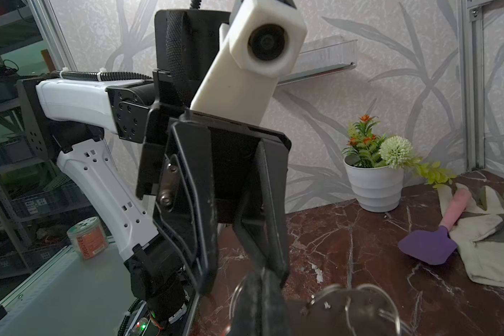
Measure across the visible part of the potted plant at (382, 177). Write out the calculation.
True span ≈ 18.3 cm
Edges: (362, 207), (409, 141)
Span in pixels = sqrt((409 - 362)^2 + (207 - 141)^2) = 81 px
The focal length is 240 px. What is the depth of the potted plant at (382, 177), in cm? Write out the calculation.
Depth = focal length * true span / span in pixels = 240 * 18.3 / 81 = 54.2 cm
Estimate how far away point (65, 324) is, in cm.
49.9
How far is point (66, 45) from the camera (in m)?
0.66
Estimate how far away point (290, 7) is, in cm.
12.3
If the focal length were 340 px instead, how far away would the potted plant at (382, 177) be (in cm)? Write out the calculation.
Depth = focal length * true span / span in pixels = 340 * 18.3 / 81 = 76.8 cm
